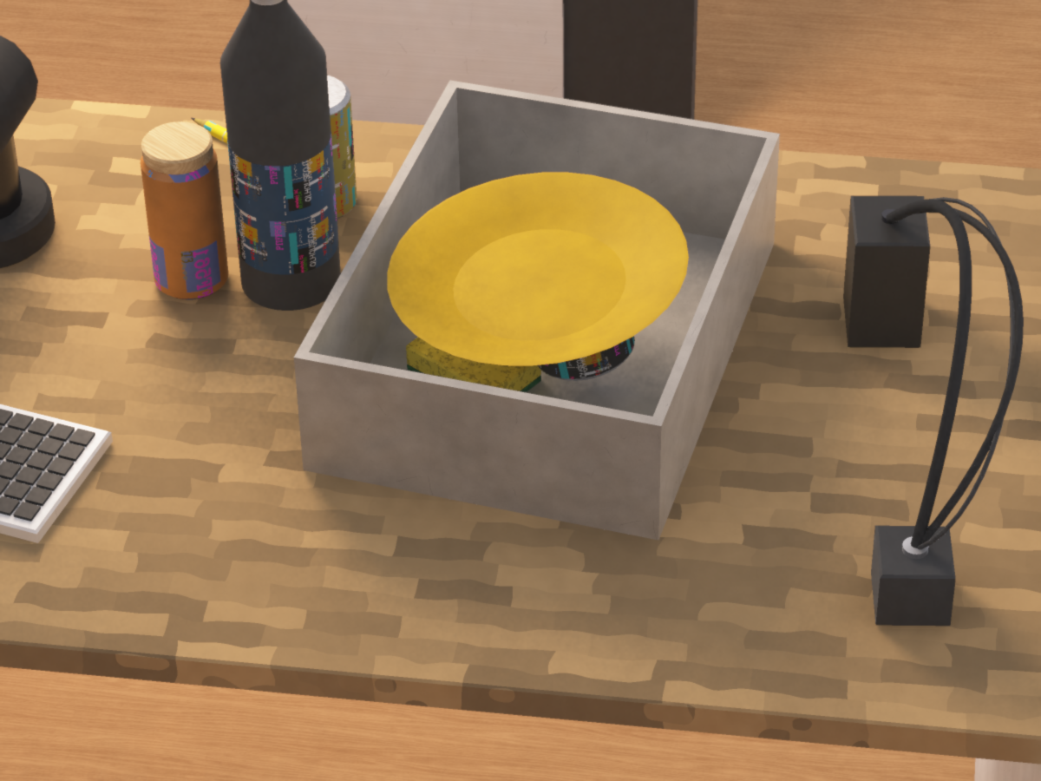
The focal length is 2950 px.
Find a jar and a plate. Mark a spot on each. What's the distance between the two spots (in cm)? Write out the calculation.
Jar: pixel (184, 210), depth ≈ 250.6 cm
Plate: pixel (537, 269), depth ≈ 245.0 cm
Difference in the image plane ≈ 30.5 cm
Depth difference = 250.6 - 245.0 = 5.6 cm
Total distance = sqrt(difference in the image plane^2 + depth difference^2) = sqrt(30.5^2 + 5.6^2) = 31.0 cm
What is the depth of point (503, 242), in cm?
248.1
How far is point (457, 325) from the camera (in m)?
2.40
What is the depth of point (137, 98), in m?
4.24
